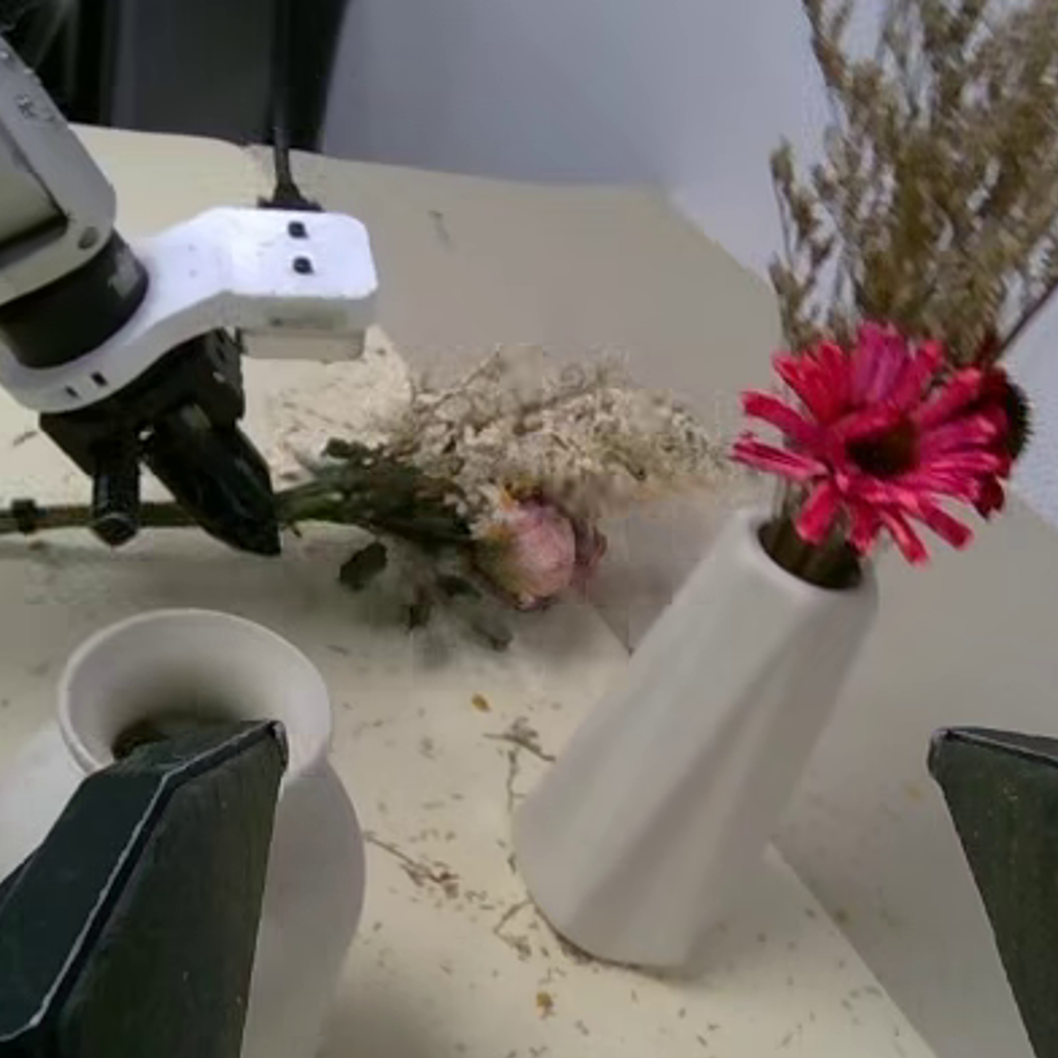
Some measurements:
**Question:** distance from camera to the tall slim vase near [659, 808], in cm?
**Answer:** 30.4cm

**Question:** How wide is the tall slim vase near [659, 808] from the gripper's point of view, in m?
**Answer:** 0.062m

